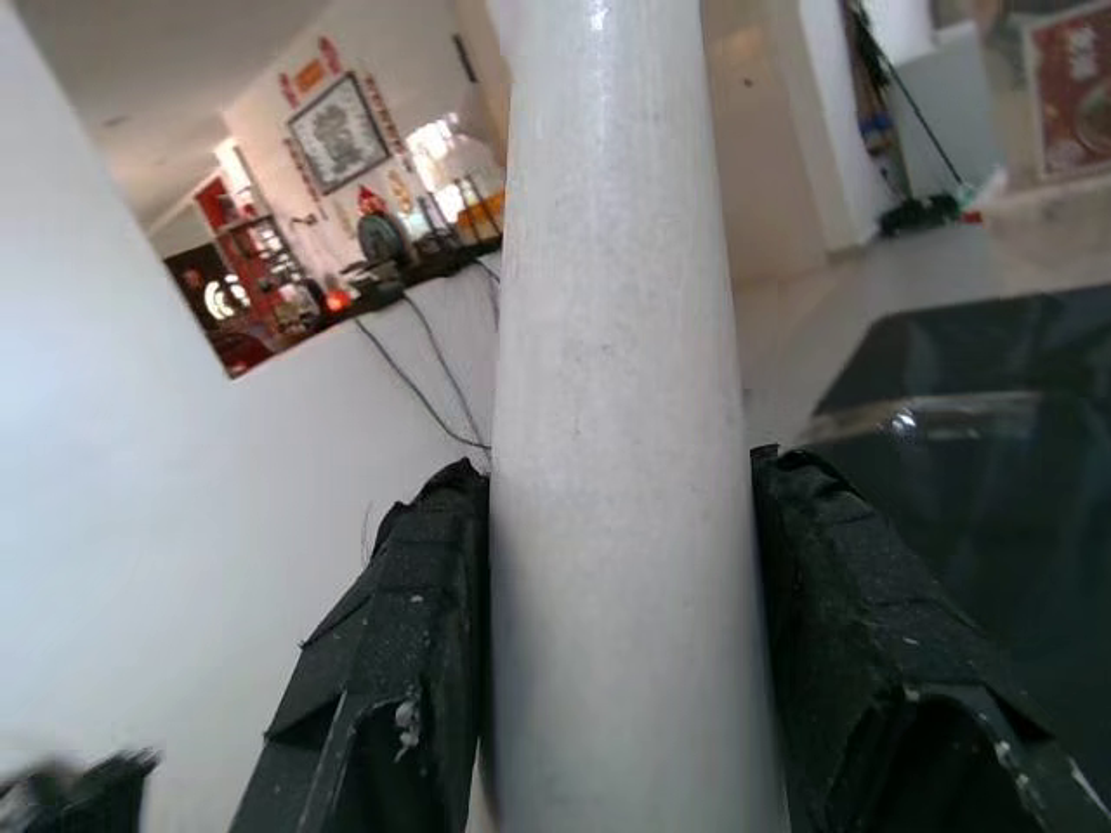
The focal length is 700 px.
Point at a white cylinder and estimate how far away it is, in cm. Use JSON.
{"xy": [634, 712], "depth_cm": 7.3}
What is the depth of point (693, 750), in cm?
7.3
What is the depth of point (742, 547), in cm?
7.9
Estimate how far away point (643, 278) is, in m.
0.08
